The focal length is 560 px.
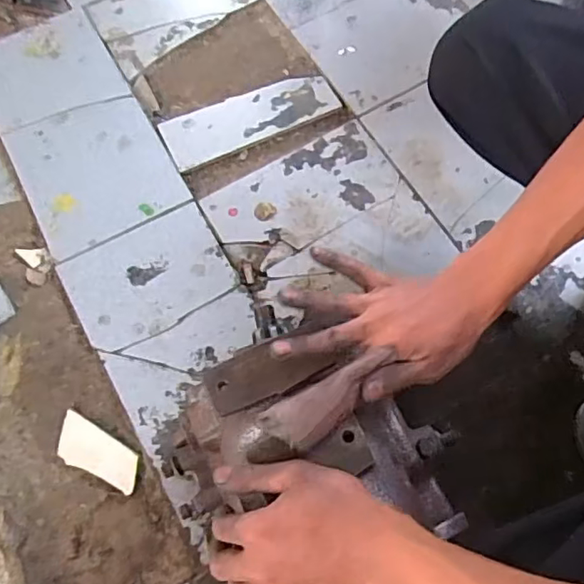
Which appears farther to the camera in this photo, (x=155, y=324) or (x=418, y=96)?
(x=418, y=96)

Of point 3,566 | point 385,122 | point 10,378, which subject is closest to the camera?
point 3,566

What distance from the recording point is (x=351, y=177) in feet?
2.445

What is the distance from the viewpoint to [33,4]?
2.989 feet

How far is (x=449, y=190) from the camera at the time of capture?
0.725 m

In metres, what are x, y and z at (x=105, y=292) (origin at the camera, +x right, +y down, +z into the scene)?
(-0.223, 0.001, 0.711)

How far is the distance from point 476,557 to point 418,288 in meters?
0.210

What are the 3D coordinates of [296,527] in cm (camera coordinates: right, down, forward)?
(0.4, 15.0, 35.5)

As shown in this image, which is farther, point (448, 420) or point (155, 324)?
point (155, 324)

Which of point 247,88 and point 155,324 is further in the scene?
point 247,88

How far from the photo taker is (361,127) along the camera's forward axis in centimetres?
77.5

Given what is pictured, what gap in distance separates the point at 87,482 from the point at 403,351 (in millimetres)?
411

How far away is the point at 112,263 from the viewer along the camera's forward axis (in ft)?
2.382

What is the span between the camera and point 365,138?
30.14 inches

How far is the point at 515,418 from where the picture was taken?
614 mm

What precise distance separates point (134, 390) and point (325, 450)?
32.6 cm

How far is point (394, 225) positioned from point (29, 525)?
1.770 ft

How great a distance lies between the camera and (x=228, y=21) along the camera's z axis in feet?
2.870

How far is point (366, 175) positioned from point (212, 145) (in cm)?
21.6

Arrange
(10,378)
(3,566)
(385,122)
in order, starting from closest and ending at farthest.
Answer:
1. (3,566)
2. (10,378)
3. (385,122)

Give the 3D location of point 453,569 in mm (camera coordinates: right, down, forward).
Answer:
(85, 144, 283)

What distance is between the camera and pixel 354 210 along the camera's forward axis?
0.727 m

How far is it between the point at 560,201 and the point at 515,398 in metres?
0.307
